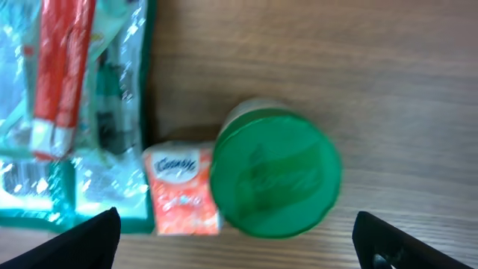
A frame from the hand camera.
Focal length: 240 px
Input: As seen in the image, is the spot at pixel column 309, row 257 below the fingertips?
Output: yes
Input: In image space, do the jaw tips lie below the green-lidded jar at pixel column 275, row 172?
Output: yes
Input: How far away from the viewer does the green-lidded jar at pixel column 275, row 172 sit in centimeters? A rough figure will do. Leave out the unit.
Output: 12
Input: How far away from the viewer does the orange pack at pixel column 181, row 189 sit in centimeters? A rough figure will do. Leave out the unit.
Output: 18
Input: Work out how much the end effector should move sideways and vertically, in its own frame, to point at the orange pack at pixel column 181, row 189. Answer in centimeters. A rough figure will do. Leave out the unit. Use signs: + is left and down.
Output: 4, 4
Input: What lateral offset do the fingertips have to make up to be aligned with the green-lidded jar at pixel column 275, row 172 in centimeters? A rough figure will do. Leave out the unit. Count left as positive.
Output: -2
